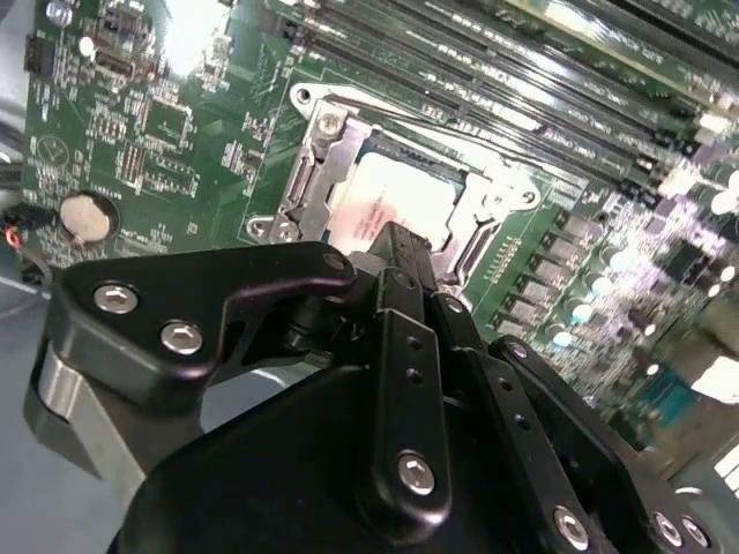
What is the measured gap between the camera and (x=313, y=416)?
7.6 cm

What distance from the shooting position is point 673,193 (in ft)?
0.533

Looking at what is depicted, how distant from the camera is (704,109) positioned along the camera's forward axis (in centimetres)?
15.4

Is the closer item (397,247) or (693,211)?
(397,247)

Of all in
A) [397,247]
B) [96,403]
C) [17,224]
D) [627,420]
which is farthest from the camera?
[627,420]

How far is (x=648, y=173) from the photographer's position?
0.167 meters

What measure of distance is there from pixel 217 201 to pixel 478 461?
14.7cm

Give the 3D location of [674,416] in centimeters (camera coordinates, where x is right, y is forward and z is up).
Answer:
(14.5, 21.3, -6.7)

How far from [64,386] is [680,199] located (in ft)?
0.687

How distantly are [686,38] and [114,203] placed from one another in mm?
220

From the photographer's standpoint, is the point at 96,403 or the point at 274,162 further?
the point at 274,162

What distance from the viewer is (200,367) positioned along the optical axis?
7.0 centimetres

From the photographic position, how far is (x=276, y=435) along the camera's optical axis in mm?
69

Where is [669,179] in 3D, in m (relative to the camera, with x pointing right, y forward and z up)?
(0.107, 0.160, 0.033)

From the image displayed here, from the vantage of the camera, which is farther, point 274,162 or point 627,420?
point 627,420

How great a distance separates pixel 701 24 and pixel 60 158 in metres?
0.241

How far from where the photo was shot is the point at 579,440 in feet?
0.329

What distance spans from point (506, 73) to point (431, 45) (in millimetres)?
28

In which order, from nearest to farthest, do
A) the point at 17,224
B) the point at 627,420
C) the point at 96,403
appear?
the point at 96,403, the point at 17,224, the point at 627,420

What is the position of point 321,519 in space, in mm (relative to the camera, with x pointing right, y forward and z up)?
(-6, 60, -33)

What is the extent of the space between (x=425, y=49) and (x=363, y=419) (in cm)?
13.3

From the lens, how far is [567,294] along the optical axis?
0.201m

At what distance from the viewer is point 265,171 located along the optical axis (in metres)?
0.181
